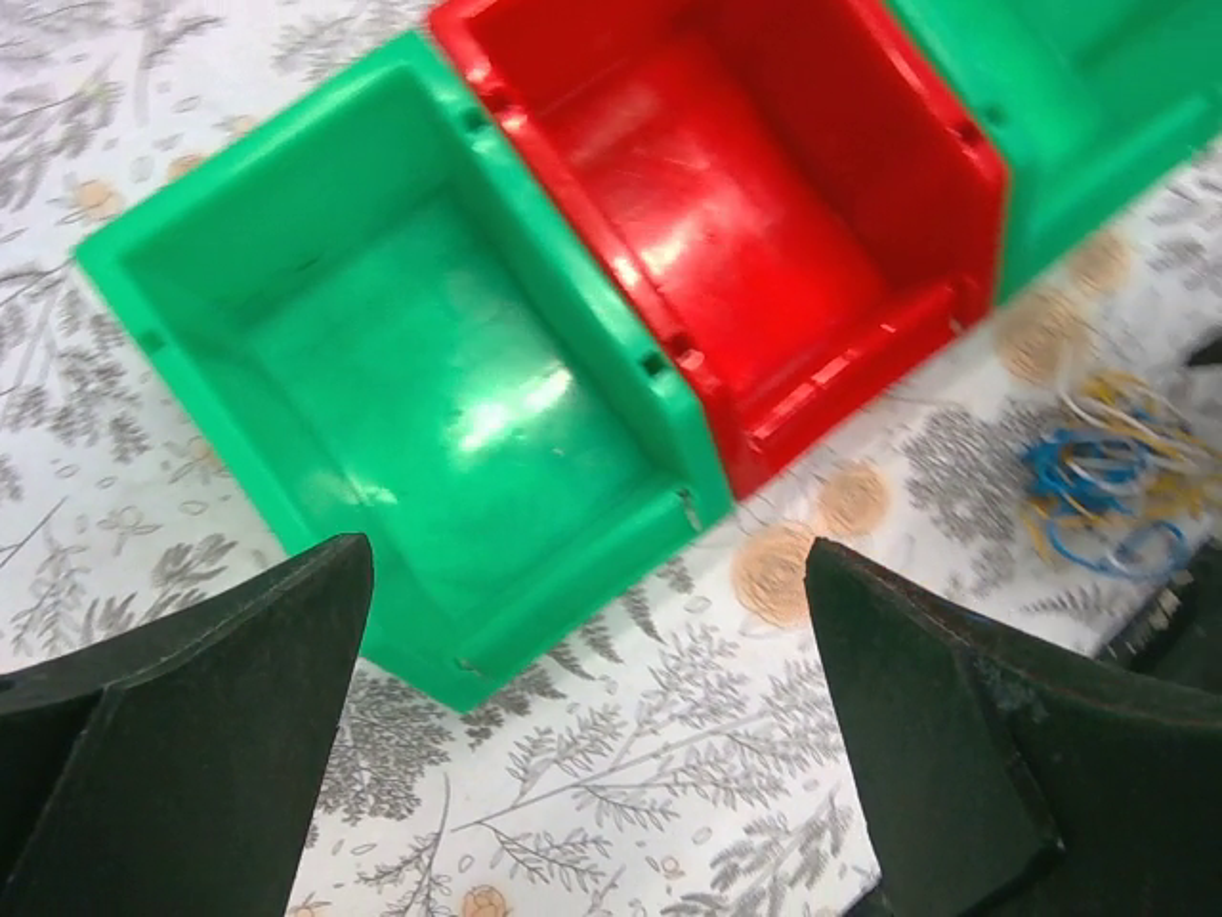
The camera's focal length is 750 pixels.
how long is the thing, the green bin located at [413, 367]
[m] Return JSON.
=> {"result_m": 0.181}
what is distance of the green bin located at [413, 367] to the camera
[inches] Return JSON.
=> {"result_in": 11.4}
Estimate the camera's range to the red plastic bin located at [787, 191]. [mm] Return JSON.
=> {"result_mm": 302}
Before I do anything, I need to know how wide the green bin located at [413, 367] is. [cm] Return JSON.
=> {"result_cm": 11.8}
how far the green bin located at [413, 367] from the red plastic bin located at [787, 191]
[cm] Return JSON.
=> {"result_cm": 16.5}
